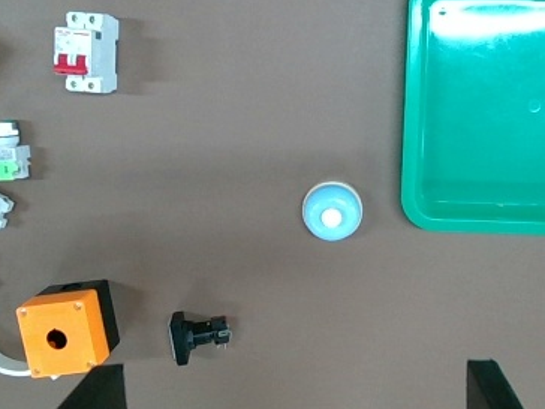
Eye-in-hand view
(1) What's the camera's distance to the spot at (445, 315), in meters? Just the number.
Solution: 0.637
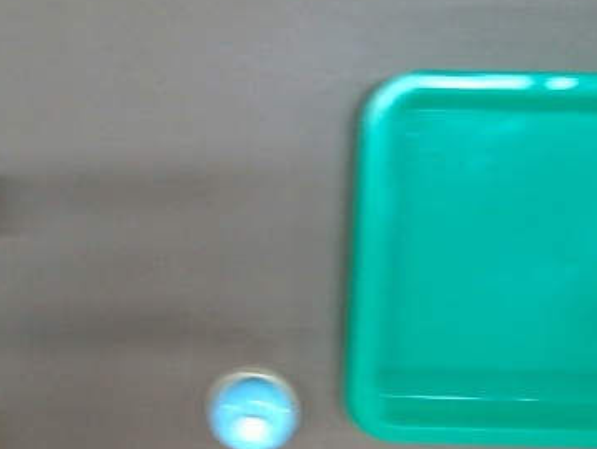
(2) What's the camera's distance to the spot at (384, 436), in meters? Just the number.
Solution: 0.477
